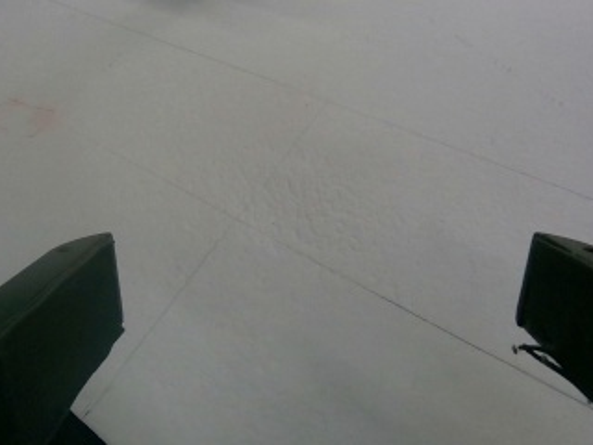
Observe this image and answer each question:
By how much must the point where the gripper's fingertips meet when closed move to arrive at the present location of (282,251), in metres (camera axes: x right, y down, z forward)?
(-0.011, 0.007, 0.080)

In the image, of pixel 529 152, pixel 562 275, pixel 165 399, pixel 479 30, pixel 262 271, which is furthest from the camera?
pixel 479 30

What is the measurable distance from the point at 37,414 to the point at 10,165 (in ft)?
0.745

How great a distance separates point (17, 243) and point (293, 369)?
0.159 meters

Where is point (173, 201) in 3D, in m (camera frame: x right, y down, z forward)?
(-0.066, -0.011, 0.212)

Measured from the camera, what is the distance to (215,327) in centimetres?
17.7

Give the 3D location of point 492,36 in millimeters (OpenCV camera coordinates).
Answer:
(122, -117, 256)

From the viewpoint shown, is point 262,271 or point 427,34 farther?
point 427,34

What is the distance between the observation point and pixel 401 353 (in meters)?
0.166

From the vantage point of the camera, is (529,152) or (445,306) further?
(529,152)

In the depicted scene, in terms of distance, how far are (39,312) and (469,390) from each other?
15.3 cm

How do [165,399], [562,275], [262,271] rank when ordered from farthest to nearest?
1. [262,271]
2. [165,399]
3. [562,275]

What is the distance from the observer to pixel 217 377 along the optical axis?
0.166m

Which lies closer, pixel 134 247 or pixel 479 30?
pixel 134 247

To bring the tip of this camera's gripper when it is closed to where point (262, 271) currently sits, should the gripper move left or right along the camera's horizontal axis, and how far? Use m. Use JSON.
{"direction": "left", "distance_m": 0.021}

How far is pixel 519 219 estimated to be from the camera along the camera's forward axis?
0.192 metres

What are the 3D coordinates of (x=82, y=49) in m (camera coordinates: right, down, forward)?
(-0.155, -0.126, 0.284)

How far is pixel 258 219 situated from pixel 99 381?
10.1 centimetres

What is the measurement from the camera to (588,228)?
0.187 m

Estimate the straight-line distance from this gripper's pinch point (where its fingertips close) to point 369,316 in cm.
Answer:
7.6

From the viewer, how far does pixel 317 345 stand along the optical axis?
0.170 m

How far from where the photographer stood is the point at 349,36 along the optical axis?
10.52 inches

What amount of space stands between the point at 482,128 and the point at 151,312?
0.194m

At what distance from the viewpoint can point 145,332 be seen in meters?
0.178

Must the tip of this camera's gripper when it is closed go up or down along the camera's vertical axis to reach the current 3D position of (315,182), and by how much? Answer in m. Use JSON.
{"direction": "up", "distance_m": 0.027}

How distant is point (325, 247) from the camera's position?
19.2 cm

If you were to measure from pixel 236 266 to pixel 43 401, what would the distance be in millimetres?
130
